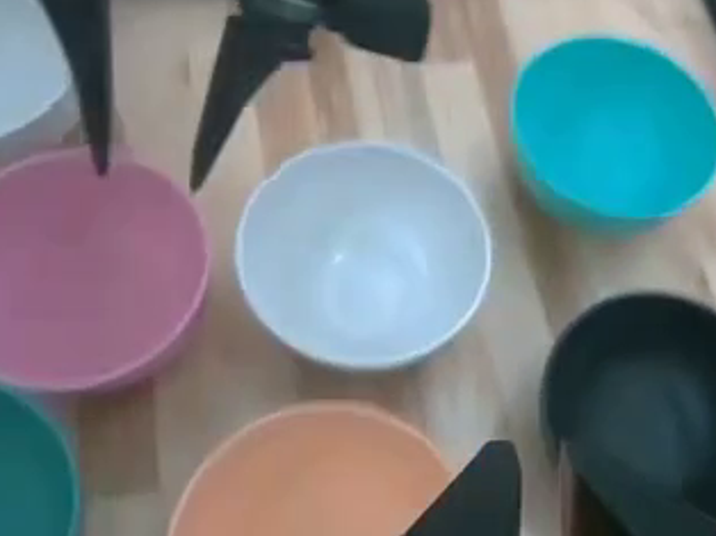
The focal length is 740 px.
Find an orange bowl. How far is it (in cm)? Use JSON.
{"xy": [308, 493], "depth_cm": 42.5}
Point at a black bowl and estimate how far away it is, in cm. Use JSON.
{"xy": [662, 393], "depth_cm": 48.8}
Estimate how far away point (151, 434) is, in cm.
45.4
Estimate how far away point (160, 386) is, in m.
0.467
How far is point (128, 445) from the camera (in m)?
0.450
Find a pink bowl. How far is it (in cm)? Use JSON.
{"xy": [69, 279], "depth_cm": 47.6}
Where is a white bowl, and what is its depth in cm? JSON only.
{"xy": [363, 247], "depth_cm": 49.8}
